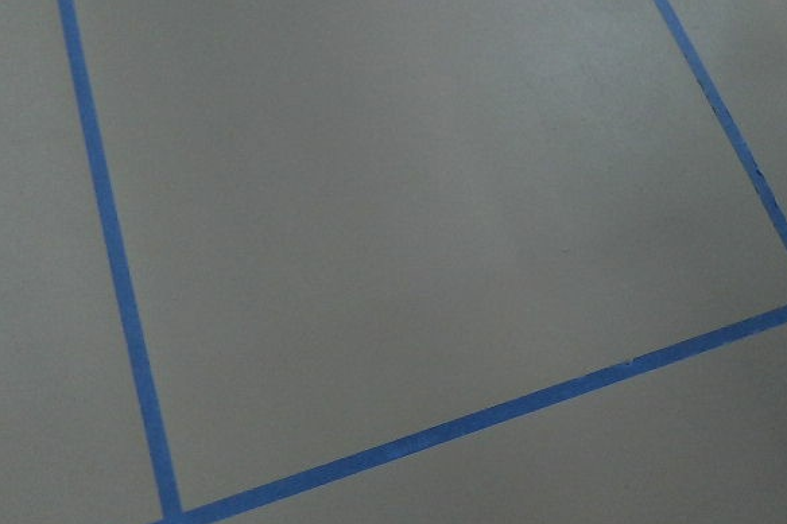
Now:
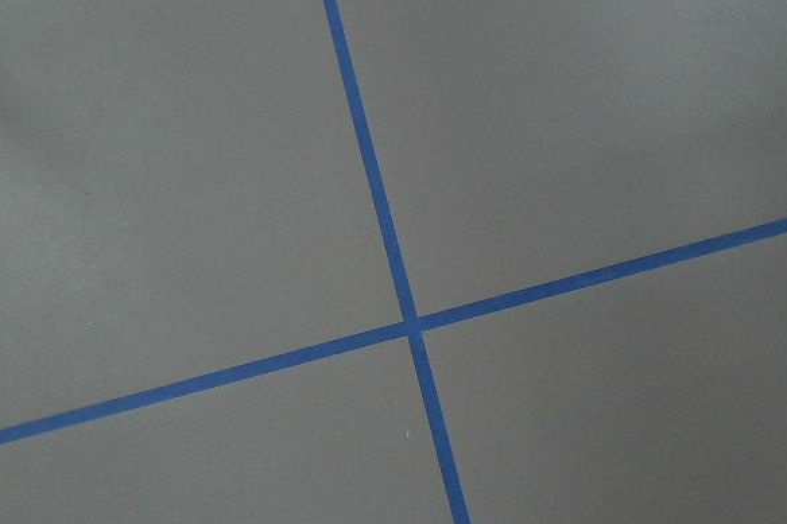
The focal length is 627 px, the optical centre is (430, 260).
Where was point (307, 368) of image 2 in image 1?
out of view
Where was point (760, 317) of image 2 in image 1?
[602, 484]
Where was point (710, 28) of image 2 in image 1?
[540, 137]
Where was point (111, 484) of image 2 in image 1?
out of view
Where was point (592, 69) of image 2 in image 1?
[407, 183]
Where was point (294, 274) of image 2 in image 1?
[16, 461]
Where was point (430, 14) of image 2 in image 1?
[215, 114]
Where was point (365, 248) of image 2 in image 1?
[117, 420]
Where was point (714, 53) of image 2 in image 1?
[544, 165]
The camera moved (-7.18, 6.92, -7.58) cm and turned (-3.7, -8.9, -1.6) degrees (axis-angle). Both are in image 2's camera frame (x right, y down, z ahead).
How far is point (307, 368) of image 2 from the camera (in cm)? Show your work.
Same point in image 1: out of view, so can't triangulate
Depth by eye ≈ 42.6 cm
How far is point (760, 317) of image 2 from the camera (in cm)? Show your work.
Same point in image 1: (602, 484)
Lens distortion: small
Corrected for the turn = (602, 484) rotated by (3.7, 8.9, 1.6) degrees = (701, 457)
Shift in y = 457 − 317 = 140 px
Pixels from centre = 457 − 260 = 197 px
Depth = (focal length × move down − pixels from centre × move ahead) / shift = (627 × 6.92 − 197 × (-7.58)) / 140 = (4338.84 − (-1493.26)) / 140 = 5832.1 / 140 = 41.7 cm
